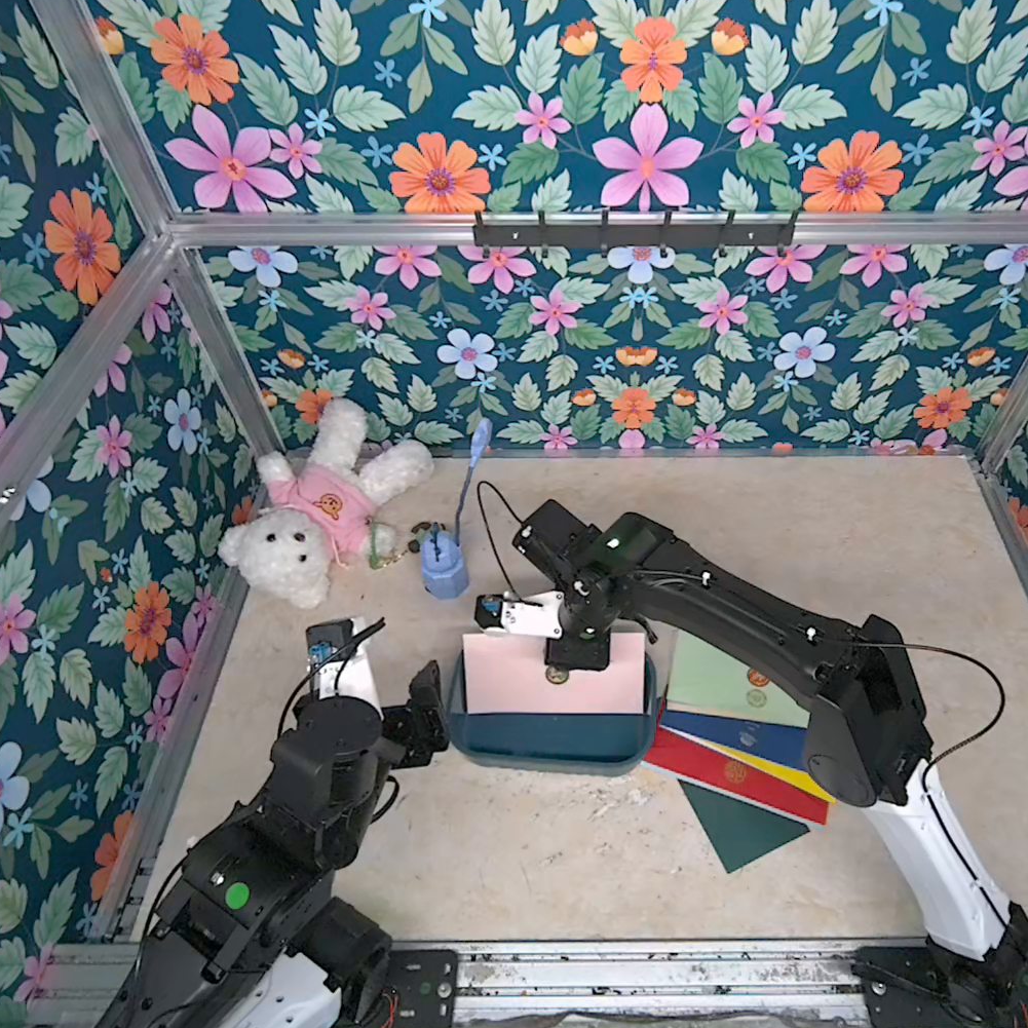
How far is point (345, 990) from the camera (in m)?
0.636
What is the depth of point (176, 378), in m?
1.013
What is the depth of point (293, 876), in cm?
49.8
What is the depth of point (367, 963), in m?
0.656
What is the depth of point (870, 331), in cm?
109.2
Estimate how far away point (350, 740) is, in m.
0.513
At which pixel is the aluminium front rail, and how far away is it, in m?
(525, 1012), 0.745 m
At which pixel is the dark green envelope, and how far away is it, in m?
(737, 832), 0.856 m
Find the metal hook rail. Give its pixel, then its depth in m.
(665, 234), 0.932 m
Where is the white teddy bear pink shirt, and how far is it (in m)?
(319, 517), 1.042 m
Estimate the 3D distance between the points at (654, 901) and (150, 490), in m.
0.787
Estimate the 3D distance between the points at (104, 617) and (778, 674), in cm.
76.7
